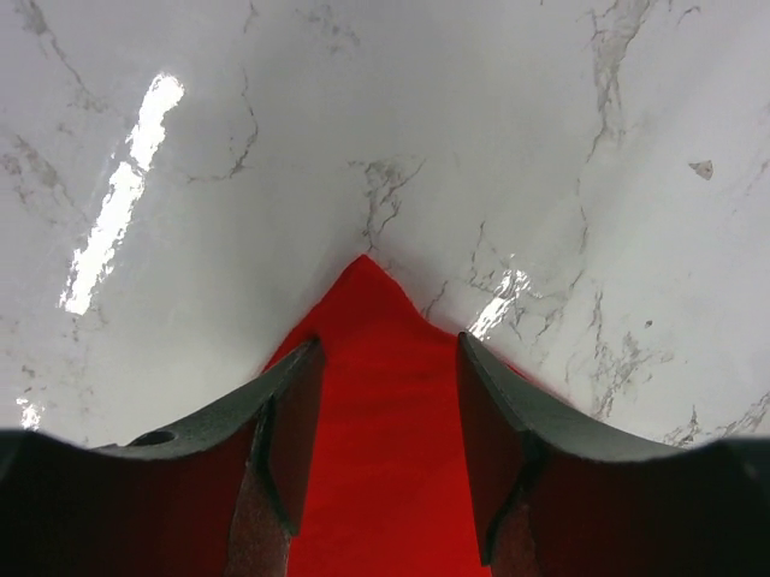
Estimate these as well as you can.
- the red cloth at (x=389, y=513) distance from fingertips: 9.0 cm
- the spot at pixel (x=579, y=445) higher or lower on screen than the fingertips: lower
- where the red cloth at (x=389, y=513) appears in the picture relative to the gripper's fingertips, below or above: below
